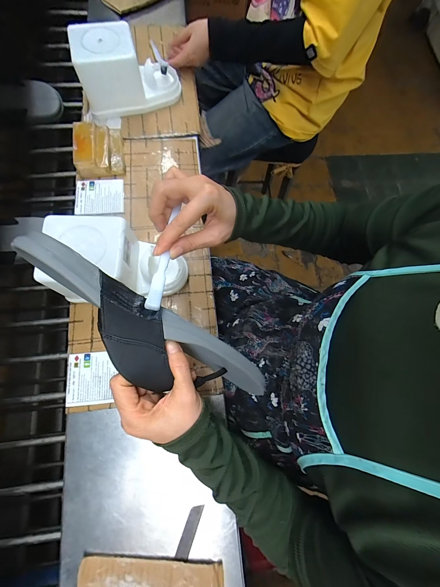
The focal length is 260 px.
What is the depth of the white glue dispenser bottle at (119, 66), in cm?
50.5
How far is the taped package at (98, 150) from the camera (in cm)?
48.3
